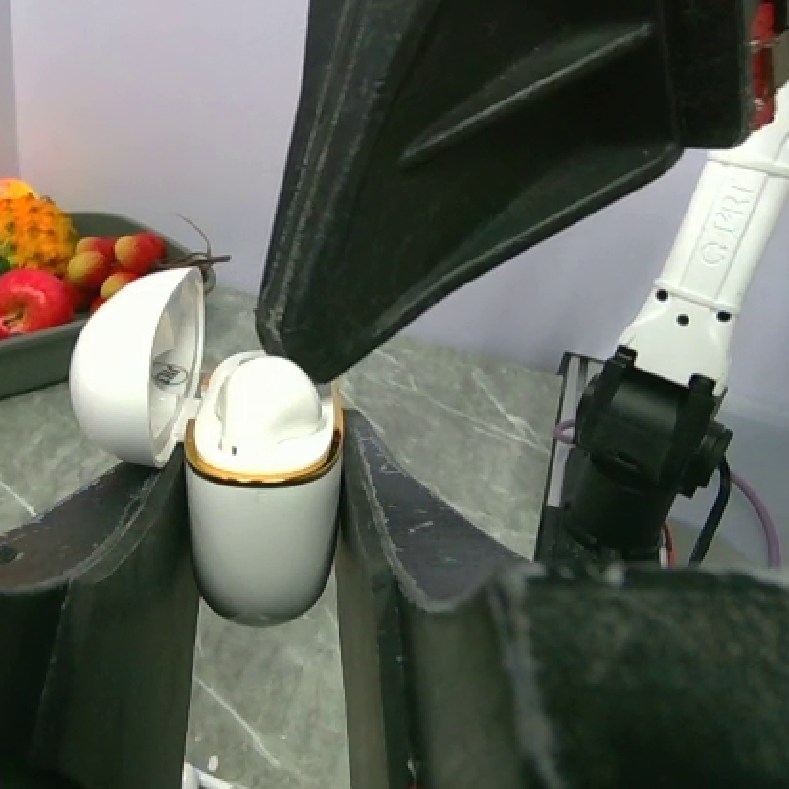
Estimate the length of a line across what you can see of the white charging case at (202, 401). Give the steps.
Actual size ≈ 5.2 cm
Endpoints: (121, 289), (327, 573)
Size in pixels = √((327 − 121)² + (573 − 289)²) = 351 px
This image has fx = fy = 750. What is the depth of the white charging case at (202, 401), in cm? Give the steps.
Distance = focal length × actual size ÷ size in pixels = 750 × 5.2 ÷ 351 = 11.1 cm
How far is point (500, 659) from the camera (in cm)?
3.8
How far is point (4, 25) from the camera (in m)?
0.883
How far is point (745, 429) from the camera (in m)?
0.705
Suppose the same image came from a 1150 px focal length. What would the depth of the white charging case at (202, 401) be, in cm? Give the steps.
Distance = focal length × actual size ÷ size in pixels = 1150 × 5.2 ÷ 351 = 17.0 cm
